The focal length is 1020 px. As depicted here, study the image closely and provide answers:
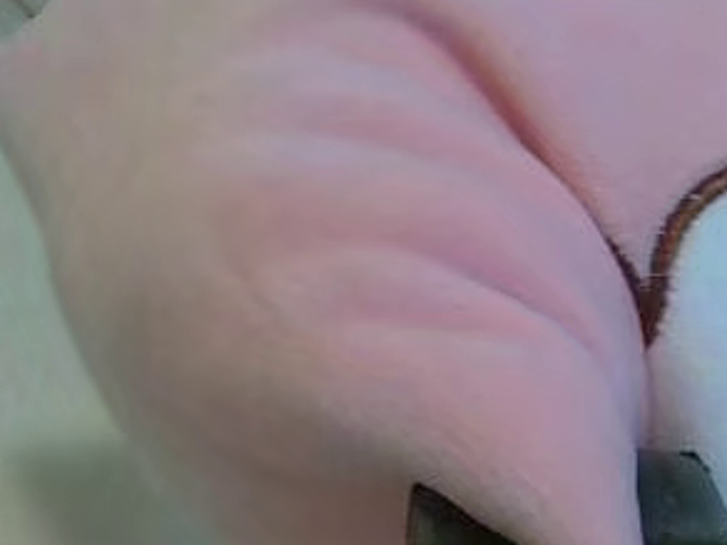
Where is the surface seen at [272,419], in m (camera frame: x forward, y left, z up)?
(0.094, 0.008, -0.014)

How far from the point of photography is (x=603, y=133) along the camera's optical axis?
118 millimetres

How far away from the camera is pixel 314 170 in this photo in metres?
0.11

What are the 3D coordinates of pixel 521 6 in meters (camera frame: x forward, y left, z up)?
(0.128, -0.020, 0.032)

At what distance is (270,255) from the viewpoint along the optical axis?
0.10 meters

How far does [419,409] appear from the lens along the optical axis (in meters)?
0.08

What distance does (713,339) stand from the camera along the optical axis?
10.2 cm

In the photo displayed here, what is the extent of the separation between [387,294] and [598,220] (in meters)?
0.03

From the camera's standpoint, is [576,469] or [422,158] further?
[422,158]

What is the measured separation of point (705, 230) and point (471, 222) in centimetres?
3.0

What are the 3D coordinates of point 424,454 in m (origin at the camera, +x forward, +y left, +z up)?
(0.074, -0.004, -0.013)

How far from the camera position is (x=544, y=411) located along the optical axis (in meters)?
0.07

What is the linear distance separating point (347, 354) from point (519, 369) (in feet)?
0.06

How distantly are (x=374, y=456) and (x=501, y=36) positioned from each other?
0.06 m

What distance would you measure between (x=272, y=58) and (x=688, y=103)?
0.168ft

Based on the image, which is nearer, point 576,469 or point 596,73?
point 576,469

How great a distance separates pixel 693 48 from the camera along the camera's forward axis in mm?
125

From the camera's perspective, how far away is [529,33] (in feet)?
0.41

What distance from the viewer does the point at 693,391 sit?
0.10 metres

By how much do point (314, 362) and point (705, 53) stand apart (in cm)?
6.7
